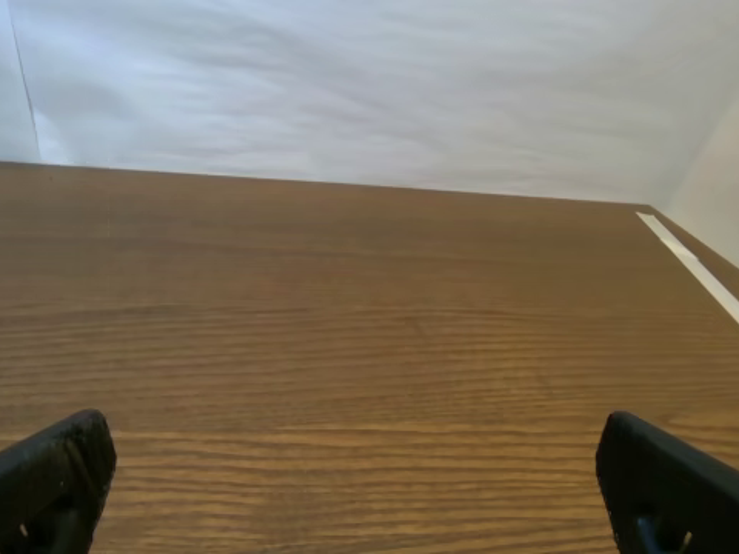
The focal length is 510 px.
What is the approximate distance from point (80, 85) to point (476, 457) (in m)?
0.530

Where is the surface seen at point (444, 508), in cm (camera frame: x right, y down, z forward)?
(4.2, 13.0, 28.2)

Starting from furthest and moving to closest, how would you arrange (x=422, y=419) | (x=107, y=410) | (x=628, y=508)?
(x=422, y=419) > (x=107, y=410) > (x=628, y=508)

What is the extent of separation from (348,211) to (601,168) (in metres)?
0.368

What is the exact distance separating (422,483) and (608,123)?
0.557 metres

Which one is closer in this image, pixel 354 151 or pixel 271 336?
pixel 271 336

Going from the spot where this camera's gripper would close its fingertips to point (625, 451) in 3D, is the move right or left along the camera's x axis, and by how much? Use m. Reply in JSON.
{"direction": "right", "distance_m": 0.047}

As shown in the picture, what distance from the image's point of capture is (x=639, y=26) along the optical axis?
58.9 cm

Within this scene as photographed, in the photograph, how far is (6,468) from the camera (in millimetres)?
74

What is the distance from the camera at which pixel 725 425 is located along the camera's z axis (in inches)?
14.73

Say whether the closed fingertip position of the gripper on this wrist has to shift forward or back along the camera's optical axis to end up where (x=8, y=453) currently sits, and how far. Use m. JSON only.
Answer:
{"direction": "back", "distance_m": 0.021}

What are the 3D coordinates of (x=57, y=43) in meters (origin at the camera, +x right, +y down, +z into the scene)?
(-0.314, -0.235, 0.497)

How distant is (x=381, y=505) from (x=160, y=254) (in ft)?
0.967

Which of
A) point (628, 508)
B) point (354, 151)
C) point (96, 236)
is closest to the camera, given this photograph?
point (628, 508)

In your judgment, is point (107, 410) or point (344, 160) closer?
point (107, 410)

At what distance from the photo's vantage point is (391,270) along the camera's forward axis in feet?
1.592

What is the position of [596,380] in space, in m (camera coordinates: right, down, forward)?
(0.176, 0.081, 0.395)

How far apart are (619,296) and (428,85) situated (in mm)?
311

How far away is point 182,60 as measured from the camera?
526 mm

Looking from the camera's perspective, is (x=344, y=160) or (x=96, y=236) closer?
(x=96, y=236)

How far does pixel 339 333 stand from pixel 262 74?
12.62 inches

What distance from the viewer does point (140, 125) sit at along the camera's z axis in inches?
21.90

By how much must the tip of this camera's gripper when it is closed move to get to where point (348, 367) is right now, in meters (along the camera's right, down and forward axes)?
(-0.012, 0.034, 0.265)

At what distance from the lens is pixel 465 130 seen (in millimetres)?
626

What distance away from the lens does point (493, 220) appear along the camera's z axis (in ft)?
2.009

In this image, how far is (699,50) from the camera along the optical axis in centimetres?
61.9

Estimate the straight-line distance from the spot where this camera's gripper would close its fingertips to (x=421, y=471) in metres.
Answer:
0.220
